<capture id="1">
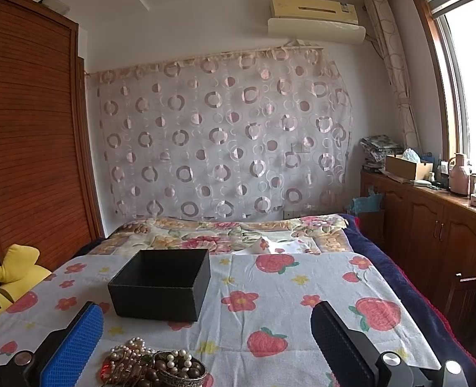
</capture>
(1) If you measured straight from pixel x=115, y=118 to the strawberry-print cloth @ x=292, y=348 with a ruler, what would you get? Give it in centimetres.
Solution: approx 239 centimeters
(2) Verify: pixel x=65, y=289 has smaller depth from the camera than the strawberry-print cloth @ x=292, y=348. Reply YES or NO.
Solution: NO
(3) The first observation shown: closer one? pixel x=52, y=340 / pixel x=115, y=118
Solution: That would be pixel x=52, y=340.
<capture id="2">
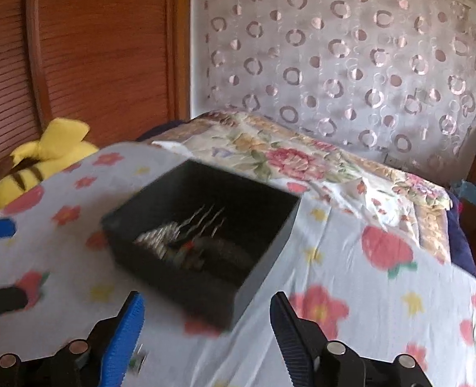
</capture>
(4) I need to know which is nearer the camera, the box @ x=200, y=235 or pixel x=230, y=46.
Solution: The box @ x=200, y=235 is in front.
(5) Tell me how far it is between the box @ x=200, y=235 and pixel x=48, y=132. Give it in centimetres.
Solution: Approximately 57 centimeters.
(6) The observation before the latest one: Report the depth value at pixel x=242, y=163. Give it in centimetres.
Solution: Close to 221 centimeters.
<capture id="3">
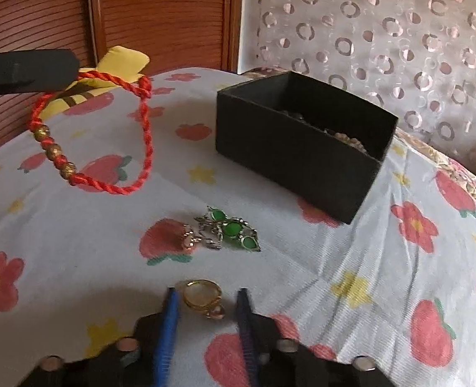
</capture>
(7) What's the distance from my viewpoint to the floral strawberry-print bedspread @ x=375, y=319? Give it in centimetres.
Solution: That's 12 centimeters.
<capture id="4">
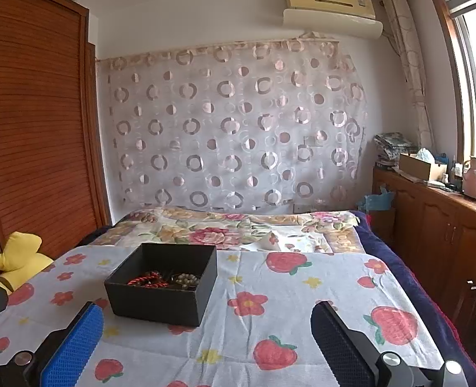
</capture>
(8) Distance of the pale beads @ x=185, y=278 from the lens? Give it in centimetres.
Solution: It's about 35 centimeters away.
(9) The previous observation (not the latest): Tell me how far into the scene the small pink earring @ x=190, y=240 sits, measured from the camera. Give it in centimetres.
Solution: That's 15 centimeters.
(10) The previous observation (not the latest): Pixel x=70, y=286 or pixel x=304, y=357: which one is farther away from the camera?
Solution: Pixel x=70, y=286, it's more distant.
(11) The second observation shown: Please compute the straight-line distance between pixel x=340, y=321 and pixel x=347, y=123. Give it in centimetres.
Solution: ~192 centimeters
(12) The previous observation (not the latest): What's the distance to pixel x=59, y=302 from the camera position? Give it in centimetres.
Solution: Depth: 11 centimeters.
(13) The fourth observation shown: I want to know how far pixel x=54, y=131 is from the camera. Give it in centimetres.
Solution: It's roughly 97 centimeters from the lens.
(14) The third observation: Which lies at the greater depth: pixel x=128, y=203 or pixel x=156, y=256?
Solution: It's pixel x=128, y=203.
